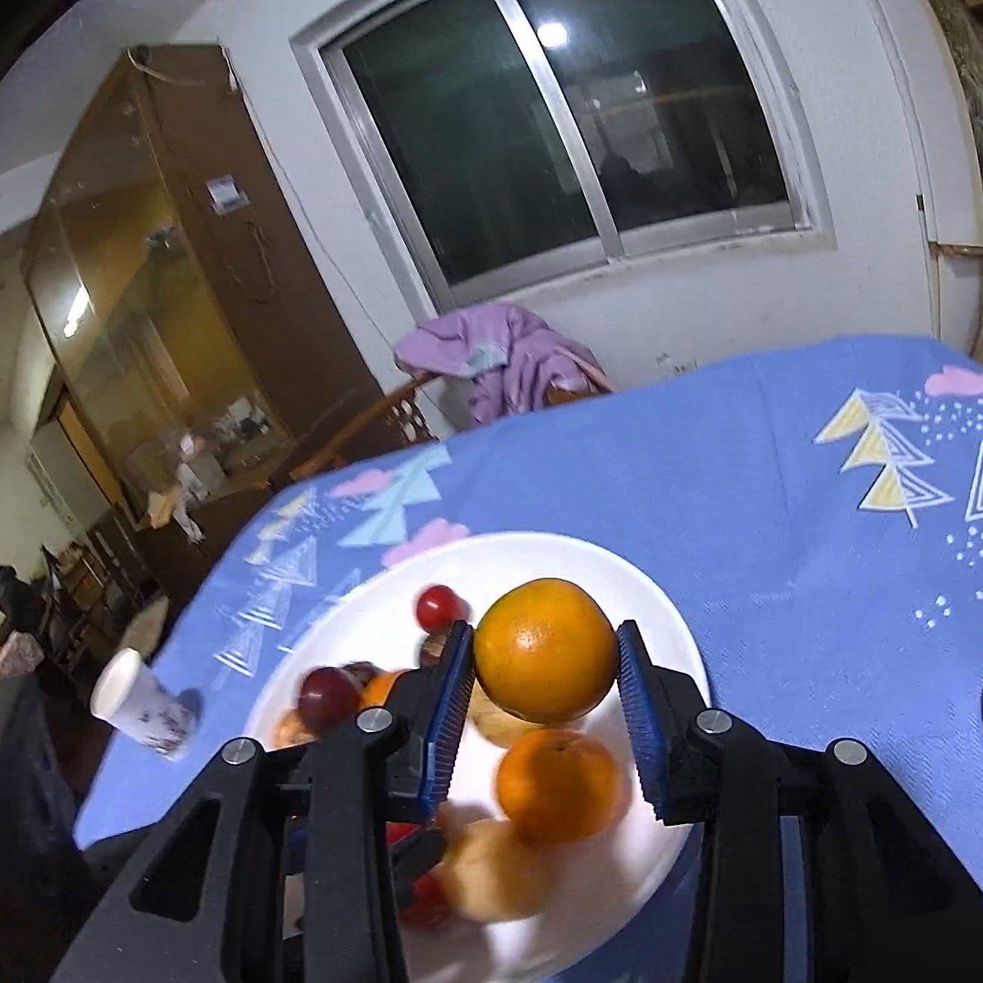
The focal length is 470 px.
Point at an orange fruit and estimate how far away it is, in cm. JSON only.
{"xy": [545, 653], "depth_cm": 10.5}
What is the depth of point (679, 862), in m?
0.140
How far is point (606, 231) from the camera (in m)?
1.069
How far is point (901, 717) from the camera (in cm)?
14.3
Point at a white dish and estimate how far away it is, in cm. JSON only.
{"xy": [612, 872], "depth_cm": 13.2}
